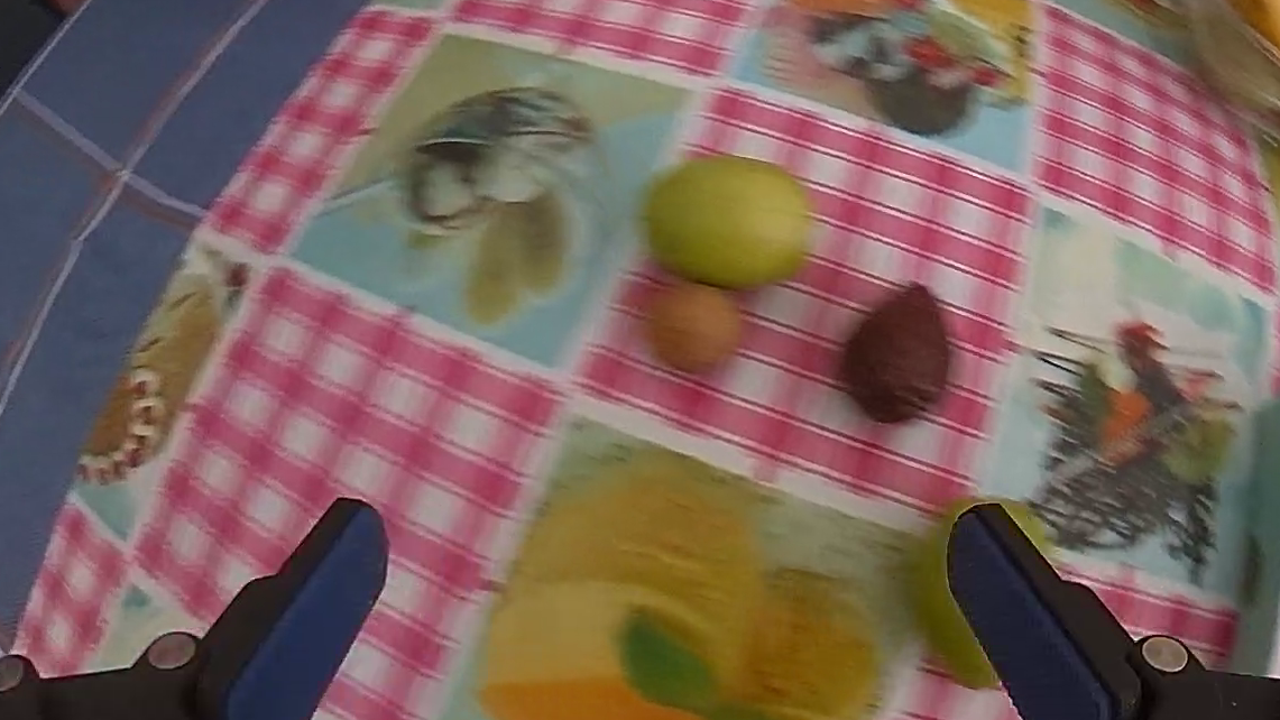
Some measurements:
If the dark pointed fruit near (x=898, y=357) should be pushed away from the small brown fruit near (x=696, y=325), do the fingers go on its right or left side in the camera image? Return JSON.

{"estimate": "left"}

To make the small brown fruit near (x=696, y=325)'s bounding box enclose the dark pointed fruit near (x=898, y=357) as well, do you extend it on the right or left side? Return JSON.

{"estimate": "right"}

